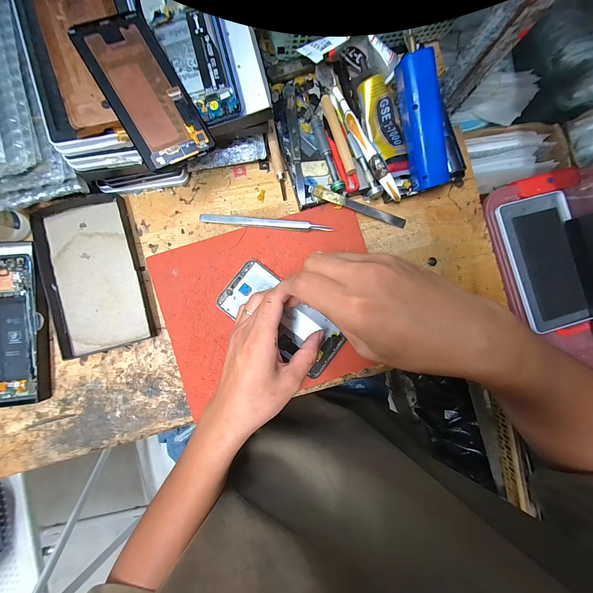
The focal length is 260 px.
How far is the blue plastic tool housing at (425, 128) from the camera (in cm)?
28.4
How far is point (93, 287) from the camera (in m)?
0.284
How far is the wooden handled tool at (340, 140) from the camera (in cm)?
30.5
